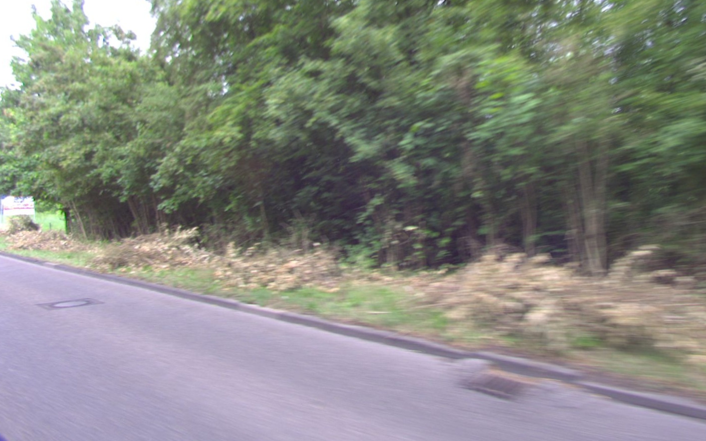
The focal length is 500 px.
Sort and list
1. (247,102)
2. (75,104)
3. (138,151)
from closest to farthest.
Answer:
(247,102) → (138,151) → (75,104)

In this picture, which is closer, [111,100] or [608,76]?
[608,76]

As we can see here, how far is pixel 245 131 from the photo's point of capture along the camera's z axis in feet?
33.8

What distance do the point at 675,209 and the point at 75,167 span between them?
679 inches

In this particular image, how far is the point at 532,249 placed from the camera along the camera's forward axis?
9.67 meters

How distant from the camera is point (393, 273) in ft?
31.6

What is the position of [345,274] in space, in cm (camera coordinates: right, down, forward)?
(-11, 95, 918)

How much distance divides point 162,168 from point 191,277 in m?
5.21

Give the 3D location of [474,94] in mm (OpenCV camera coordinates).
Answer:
(2049, -2070, 8210)

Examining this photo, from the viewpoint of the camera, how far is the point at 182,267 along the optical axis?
454 inches

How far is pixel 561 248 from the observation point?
9.39 meters

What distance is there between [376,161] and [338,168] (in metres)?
3.14

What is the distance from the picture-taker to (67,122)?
18.4 meters

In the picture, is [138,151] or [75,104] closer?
[138,151]

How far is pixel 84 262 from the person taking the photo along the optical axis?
13990mm

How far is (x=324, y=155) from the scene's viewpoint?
12.1 m

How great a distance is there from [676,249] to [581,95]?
8.41ft

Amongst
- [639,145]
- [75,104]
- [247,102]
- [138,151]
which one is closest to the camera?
[639,145]

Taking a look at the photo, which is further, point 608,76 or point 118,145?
point 118,145

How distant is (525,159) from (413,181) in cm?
196

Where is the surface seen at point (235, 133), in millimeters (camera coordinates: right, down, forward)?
(-2139, -1551, 9340)

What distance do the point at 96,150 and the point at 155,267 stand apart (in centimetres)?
740

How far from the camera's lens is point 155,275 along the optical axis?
1069cm
